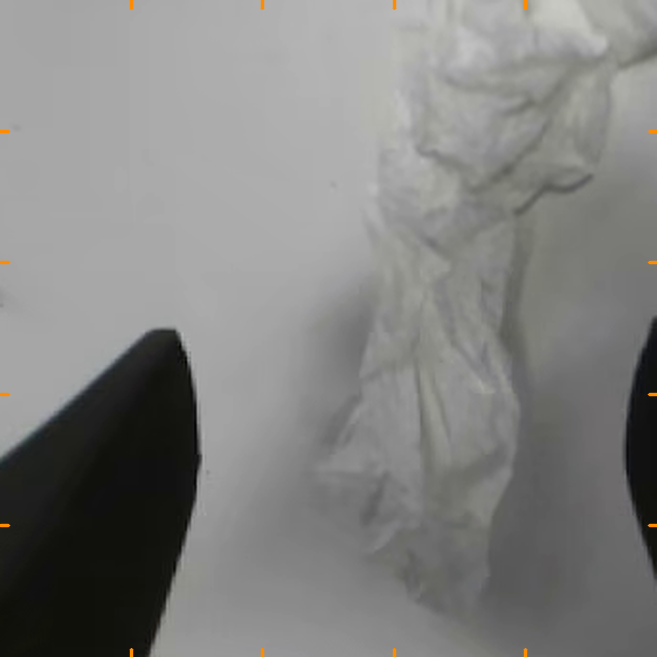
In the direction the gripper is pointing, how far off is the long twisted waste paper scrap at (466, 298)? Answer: Along the tool axis, the long twisted waste paper scrap at (466, 298) sits beyond the tool tip by 3.5 centimetres.
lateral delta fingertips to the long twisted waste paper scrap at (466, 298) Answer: The lateral offset of the long twisted waste paper scrap at (466, 298) from the gripper fingertips is 0.9 centimetres right.
